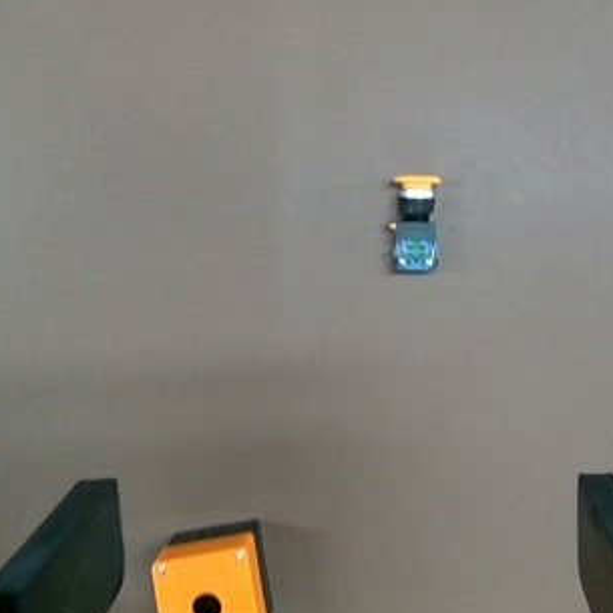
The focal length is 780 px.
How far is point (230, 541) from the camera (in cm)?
59.5
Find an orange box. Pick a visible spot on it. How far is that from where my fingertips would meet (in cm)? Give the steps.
Where the fingertips would meet: at (349, 491), depth ≈ 16.4 cm
Orange box: at (210, 571), depth ≈ 57.0 cm
Ahead = object depth − fingertip depth = 57.0 − 16.4 = 40.6 cm
Right of the fingertips ≈ -13.0 cm
Down from the fingertips ≈ 20.8 cm
Total distance = √(ahead² + right² + down²) = √(40.6² + (-13.0)² + 20.8²) = 47.4 cm
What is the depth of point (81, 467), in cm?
63.0
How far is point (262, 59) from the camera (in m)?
0.650
